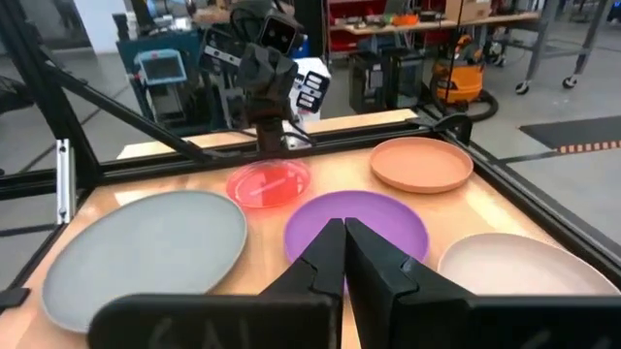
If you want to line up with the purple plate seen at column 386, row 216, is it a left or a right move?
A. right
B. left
A
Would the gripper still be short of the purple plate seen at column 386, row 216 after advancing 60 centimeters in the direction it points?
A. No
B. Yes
A
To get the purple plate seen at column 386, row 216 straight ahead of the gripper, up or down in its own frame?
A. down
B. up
A
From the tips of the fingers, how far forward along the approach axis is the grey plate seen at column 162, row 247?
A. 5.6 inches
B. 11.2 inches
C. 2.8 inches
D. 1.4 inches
B
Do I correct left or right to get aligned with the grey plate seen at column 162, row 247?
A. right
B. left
B
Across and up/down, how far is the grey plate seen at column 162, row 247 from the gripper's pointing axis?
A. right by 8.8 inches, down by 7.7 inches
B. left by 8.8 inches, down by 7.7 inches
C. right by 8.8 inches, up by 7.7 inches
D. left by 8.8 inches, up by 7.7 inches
B
